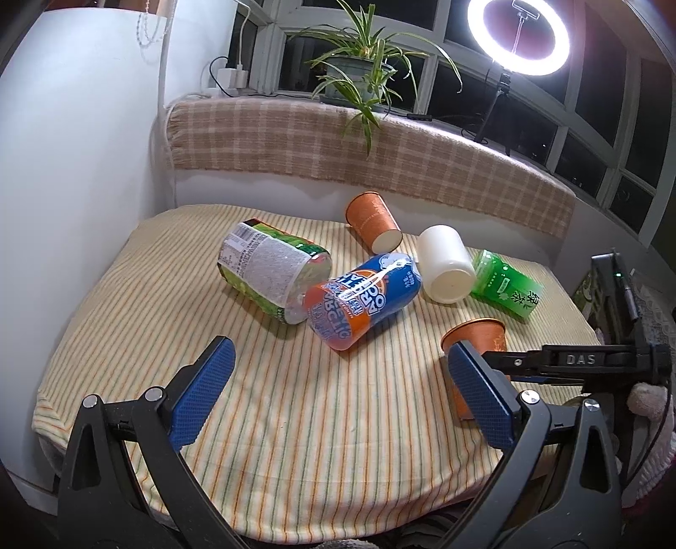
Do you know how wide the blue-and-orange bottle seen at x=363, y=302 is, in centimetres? 5.5
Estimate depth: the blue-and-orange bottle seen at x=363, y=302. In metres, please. 0.225
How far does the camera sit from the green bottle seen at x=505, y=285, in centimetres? 31.2
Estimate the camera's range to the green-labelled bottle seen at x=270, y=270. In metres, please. 0.222
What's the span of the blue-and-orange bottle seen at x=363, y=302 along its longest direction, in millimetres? 129
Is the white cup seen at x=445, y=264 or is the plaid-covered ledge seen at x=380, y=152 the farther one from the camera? plaid-covered ledge
